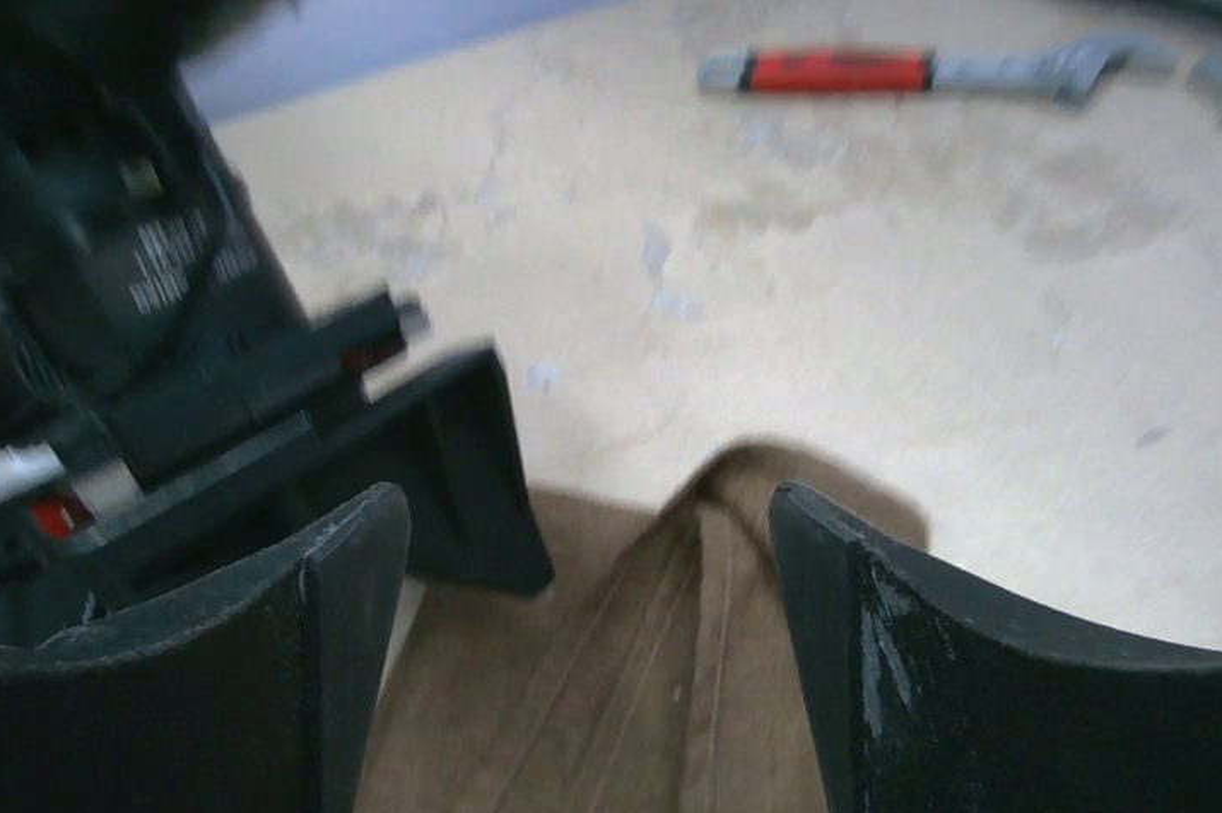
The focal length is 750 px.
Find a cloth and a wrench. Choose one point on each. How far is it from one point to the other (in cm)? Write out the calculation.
Cloth: at (595, 701), depth ≈ 23.0 cm
Wrench: at (1058, 76), depth ≈ 39.5 cm
Offset in the image plane ≈ 37.0 cm
Depth offset = 39.5 − 23.0 = 16.5 cm
Total distance = √(offset in the image plane² + depth offset²) = √(37.0² + 16.5²) = 40.5 cm
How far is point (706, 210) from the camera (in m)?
0.379
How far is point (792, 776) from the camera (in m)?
0.204
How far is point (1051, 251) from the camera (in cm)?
32.9
